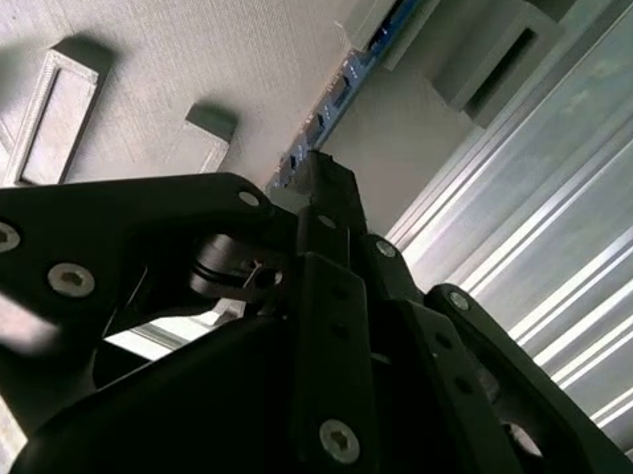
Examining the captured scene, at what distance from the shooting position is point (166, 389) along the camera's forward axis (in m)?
0.069

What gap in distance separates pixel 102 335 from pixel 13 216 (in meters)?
0.023

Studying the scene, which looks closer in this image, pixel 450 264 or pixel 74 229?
pixel 74 229

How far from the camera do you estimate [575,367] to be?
264 millimetres

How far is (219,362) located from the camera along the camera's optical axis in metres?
0.078

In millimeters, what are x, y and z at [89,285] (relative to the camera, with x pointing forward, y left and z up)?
(74, 33, -7)

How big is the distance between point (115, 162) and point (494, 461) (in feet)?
0.533

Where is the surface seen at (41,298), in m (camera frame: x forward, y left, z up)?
(0.068, 0.037, -0.008)

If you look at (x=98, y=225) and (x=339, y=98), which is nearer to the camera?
(x=98, y=225)

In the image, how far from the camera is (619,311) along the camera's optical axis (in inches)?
9.67

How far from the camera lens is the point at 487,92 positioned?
16.1 cm

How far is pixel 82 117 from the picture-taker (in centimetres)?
17.0

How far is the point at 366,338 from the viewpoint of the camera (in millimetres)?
91

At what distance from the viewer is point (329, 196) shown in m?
0.140

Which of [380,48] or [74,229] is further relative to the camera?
[380,48]

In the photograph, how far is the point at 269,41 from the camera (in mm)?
169

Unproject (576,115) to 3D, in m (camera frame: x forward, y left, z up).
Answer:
(0.194, -0.094, 0.044)

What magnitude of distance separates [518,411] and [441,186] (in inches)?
4.42

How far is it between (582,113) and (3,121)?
0.684 ft

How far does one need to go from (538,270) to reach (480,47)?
11.2 centimetres

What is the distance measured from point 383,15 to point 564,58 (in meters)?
0.076

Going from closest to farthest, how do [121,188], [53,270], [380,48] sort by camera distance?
1. [53,270]
2. [121,188]
3. [380,48]

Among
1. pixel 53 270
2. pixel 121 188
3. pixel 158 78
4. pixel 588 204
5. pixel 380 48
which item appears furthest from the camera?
pixel 588 204
